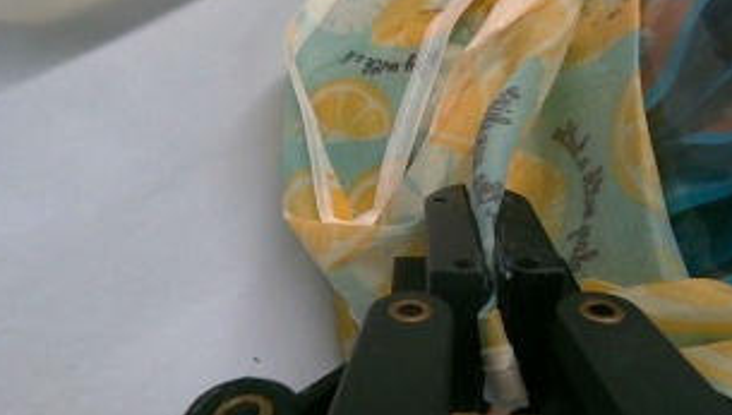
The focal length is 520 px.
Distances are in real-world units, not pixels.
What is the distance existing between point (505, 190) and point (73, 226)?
0.112 metres

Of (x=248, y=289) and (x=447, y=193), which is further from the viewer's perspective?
(x=248, y=289)

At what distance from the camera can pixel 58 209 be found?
5.68 inches

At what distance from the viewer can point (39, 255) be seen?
138 millimetres

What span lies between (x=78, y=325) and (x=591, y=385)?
12.4 centimetres

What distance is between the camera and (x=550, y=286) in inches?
3.10

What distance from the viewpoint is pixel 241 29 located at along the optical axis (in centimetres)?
19.2

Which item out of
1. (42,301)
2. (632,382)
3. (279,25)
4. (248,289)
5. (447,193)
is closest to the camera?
(632,382)

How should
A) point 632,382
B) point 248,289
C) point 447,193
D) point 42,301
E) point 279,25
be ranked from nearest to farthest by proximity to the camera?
point 632,382
point 447,193
point 42,301
point 248,289
point 279,25

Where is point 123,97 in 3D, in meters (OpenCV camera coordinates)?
(-0.072, -0.033, 0.164)

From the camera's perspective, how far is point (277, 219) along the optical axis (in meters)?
0.167

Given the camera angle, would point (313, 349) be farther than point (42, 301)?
Yes

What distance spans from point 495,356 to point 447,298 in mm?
12

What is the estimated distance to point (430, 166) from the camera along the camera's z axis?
11.8 cm

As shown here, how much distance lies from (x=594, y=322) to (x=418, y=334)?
0.95 inches

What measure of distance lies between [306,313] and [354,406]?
0.103 m

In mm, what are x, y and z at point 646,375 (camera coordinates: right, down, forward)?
(33, 20, 58)

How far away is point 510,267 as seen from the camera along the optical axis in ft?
0.263

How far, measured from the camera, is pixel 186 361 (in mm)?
140

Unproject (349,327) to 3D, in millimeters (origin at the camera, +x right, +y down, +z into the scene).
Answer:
(-5, 37, 159)

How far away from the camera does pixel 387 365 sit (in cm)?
6.3

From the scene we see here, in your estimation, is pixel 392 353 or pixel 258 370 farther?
pixel 258 370
